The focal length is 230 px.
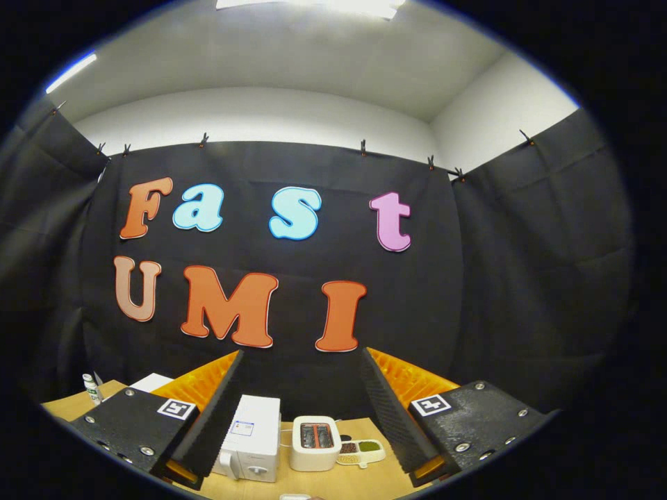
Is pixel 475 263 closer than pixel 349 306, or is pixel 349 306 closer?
pixel 349 306

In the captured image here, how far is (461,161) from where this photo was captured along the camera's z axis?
1.69 meters

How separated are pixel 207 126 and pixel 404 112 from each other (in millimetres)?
2055

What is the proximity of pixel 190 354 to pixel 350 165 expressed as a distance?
42.77 inches

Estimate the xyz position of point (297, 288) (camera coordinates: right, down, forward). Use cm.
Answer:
(-12.0, 14.8, 74.3)

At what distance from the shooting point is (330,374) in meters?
0.69

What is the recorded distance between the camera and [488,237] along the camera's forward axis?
0.82 m

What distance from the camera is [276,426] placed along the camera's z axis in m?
0.34

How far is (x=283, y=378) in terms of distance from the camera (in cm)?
65.6

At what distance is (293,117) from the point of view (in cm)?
169.5

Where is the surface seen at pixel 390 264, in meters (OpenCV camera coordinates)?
(0.211, 0.058, 0.824)

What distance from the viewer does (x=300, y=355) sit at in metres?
0.69

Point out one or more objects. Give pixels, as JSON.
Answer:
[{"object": "white microwave", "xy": [252, 438]}, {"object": "wooden table", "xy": [350, 480]}, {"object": "cream toaster", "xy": [315, 442]}, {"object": "small white bottle", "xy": [91, 389]}]

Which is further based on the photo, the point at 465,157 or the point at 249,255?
the point at 465,157

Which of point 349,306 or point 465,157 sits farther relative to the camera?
point 465,157

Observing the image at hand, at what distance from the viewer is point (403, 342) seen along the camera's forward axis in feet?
2.46

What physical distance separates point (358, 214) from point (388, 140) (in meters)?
1.48

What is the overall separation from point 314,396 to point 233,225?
782 millimetres
